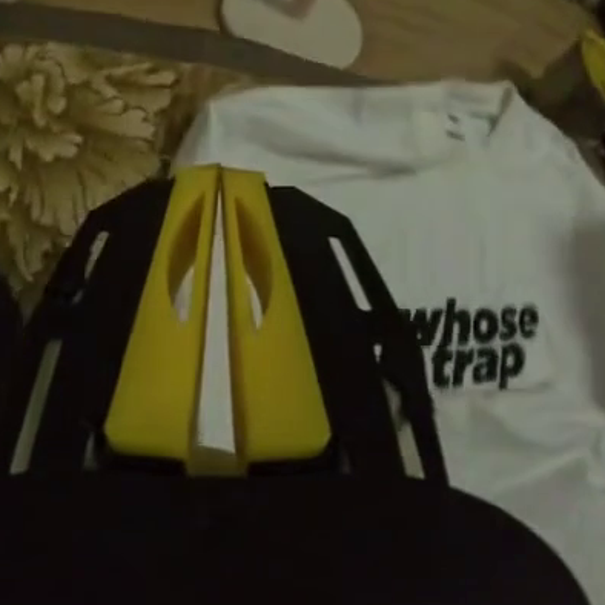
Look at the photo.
Prompt: Need the farther of the spot at (161, 52) and the spot at (28, 120) from the camera.
Response: spot at (161, 52)

Prompt: distance from camera to the spot at (79, 49) (cm)? Just the number.
Response: 31

Prompt: Distance from camera to the spot at (109, 77): does it exceed 10 cm?
Response: yes

Prompt: Depth of the spot at (25, 71) from the viewer (cm)? Just the number.
Response: 29

Prompt: what depth is the spot at (596, 68) at
Give it in cm. Just the number.
Response: 96

Prompt: More than 20 cm between the camera and the spot at (20, 163)?
Response: yes

